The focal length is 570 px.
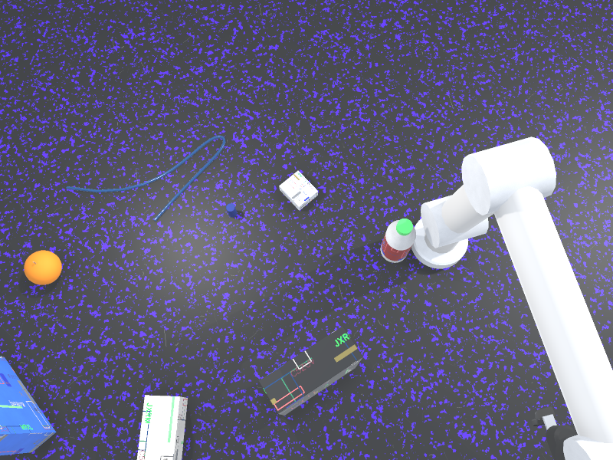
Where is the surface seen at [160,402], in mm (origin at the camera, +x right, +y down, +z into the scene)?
(-269, 319, 1044)

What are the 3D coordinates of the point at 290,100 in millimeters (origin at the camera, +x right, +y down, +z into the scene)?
(-39, -304, 1327)

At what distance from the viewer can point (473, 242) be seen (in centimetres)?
120.8

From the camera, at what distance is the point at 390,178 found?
1.259 meters

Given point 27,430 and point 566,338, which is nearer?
point 566,338

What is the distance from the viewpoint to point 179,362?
113.6 cm

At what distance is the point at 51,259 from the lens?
3.781ft

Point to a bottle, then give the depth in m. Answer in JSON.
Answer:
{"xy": [398, 240], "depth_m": 1.084}

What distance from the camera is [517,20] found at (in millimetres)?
1390

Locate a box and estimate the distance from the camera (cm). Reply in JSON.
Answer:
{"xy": [311, 371], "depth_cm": 92.9}

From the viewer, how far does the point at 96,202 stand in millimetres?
1251

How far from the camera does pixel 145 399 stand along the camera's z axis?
1.046m

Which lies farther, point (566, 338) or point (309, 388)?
point (309, 388)

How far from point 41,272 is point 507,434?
968 millimetres

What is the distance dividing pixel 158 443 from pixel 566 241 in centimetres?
91.4

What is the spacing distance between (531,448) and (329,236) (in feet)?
1.865

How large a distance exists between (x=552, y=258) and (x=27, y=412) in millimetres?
943

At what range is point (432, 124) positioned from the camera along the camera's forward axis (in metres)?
1.301

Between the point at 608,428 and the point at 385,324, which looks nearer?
the point at 608,428
